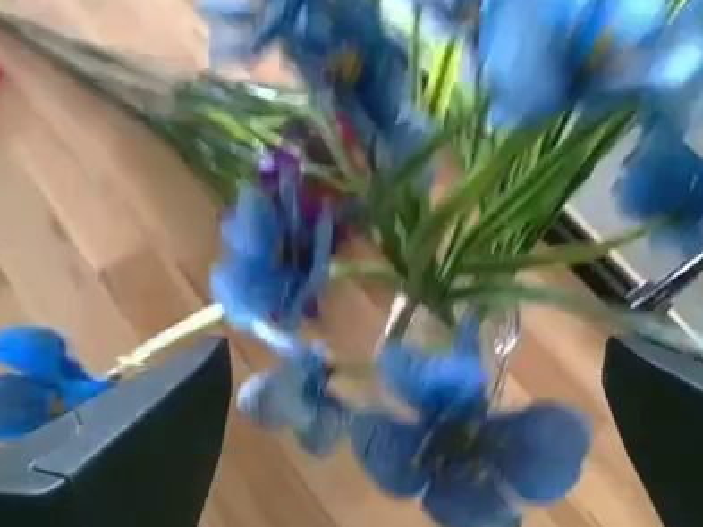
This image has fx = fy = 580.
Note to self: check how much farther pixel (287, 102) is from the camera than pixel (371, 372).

0.064m

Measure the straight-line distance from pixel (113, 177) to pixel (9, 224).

0.071m

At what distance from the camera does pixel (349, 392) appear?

0.361m

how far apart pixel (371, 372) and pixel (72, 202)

0.229m

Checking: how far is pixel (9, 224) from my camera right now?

0.382m

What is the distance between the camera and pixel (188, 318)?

0.368m

